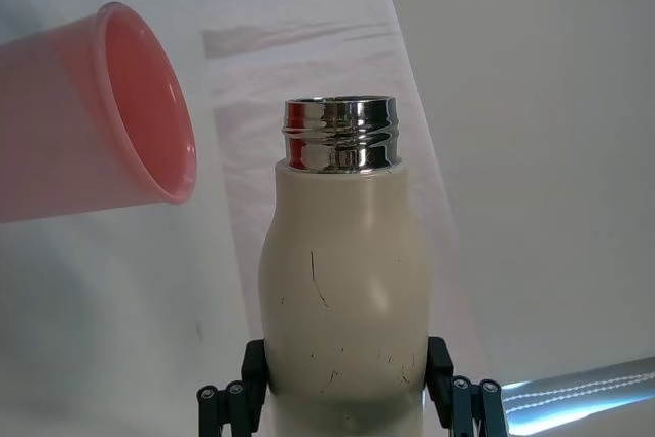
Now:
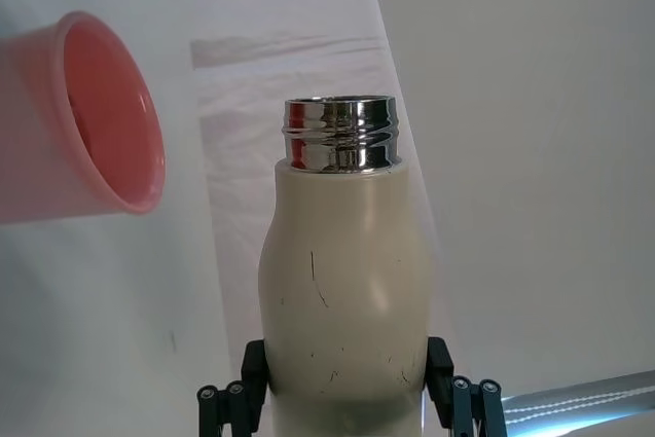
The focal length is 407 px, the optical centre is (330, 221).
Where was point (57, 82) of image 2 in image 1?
[100, 73]
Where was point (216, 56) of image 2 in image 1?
[227, 46]
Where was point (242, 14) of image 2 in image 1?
[251, 3]
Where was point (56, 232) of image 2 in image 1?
[86, 225]
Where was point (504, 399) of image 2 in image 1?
[521, 384]
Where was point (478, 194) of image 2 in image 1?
[493, 179]
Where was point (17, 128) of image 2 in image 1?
[64, 119]
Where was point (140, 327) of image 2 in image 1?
[168, 317]
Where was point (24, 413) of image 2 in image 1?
[68, 401]
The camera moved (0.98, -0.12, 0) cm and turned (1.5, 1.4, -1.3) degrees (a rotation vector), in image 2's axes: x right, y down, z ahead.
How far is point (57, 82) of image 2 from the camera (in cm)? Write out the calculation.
Same point in image 1: (100, 73)
Lens distortion: small
Without the rotation = (100, 73) rotated by (-1.5, -1.4, 1.3) degrees = (92, 78)
Shift in x = 92 - 57 = 35 px
Pixels from centre = 92 - 330 = -238 px
Depth = (focal length * move right - pixels from centre * move ahead) / shift = (407 * 0.98 - (-238) * 0) / 35 = (398.86 - 0) / 35 = 398.86 / 35 = 11.4 cm
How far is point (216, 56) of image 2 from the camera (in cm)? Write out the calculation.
Same point in image 1: (227, 46)
Lens distortion: small
Without the rotation = (227, 46) rotated by (-1.5, -1.4, 1.3) degrees = (221, 55)
Shift in x = 221 - 216 = 5 px, too small to triangulate
Depth ~ 65.8 cm
